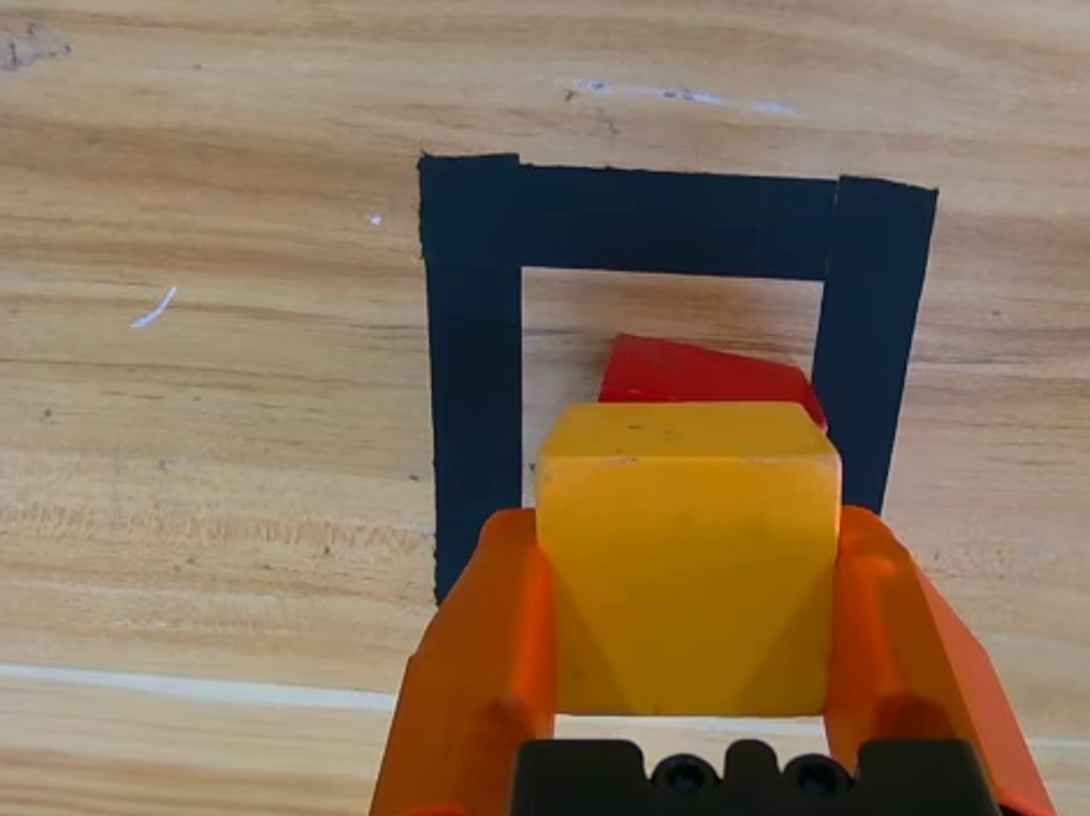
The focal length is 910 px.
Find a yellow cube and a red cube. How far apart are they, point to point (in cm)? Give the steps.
Yellow cube: at (689, 557), depth ≈ 12.1 cm
Red cube: at (703, 369), depth ≈ 18.0 cm
Offset across the image ≈ 3.3 cm
Depth offset = 18.0 − 12.1 = 5.9 cm
Straight-line distance = √(offset across the image² + depth offset²) = √(3.3² + 5.9²) = 6.8 cm
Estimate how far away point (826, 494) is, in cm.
12.0
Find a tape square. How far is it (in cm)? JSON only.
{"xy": [469, 379], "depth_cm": 19.7}
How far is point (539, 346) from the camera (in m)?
0.193
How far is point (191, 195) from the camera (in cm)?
18.3
